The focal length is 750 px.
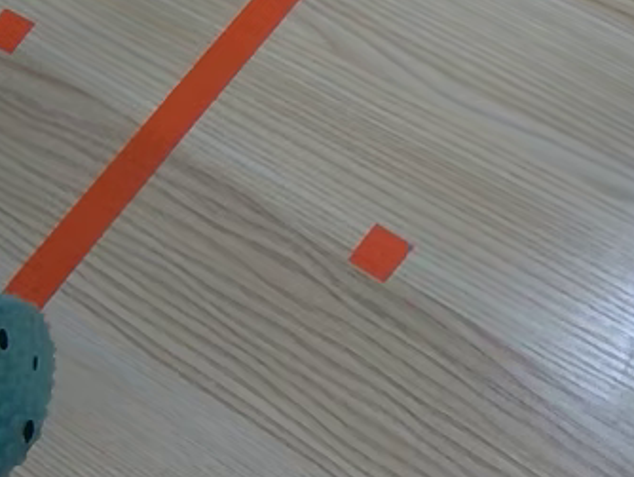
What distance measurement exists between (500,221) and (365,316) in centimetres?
7.0

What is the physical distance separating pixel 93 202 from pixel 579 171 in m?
0.213

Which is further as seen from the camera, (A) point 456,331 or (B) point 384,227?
(B) point 384,227

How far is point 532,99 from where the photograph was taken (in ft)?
1.085

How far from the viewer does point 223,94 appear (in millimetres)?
358

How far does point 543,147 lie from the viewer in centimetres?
32.0

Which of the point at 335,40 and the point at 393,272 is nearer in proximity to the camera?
the point at 393,272

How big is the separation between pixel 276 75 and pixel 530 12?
0.123m

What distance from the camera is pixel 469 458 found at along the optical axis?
27.2cm

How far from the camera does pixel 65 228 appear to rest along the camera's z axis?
0.341 metres

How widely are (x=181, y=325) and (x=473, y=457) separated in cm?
13.0

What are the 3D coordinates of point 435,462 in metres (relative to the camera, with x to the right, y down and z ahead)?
(0.045, 0.085, 0.274)

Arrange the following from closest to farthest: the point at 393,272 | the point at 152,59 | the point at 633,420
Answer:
1. the point at 633,420
2. the point at 393,272
3. the point at 152,59

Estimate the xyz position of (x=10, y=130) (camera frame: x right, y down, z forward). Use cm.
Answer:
(-13.9, -4.9, 36.8)

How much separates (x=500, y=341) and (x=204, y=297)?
0.124m

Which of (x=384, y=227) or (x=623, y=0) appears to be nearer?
(x=384, y=227)

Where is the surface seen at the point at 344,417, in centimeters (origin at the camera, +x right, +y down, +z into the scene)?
(1.1, 7.0, 28.7)

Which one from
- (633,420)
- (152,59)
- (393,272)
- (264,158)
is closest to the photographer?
(633,420)

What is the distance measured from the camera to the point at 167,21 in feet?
1.246

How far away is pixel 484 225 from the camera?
31.0 centimetres

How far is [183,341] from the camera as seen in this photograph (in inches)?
12.26

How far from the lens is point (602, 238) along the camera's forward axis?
0.299 meters

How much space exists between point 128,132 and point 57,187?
39 mm
